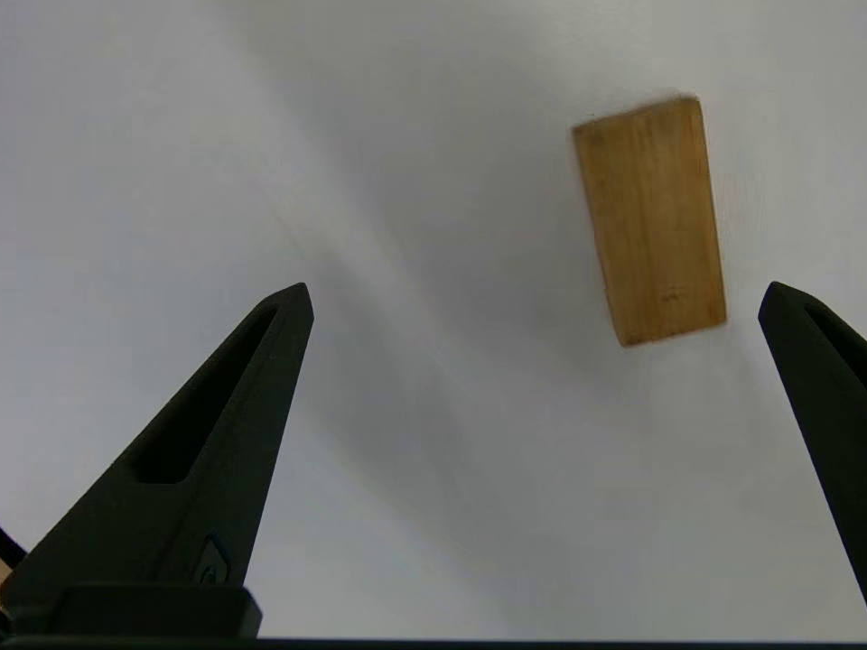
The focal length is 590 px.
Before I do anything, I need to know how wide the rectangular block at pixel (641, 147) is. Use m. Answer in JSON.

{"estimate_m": 0.036}

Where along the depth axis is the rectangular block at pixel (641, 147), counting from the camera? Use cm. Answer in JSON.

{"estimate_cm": 16.6}

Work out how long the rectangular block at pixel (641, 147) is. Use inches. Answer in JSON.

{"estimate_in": 2.8}

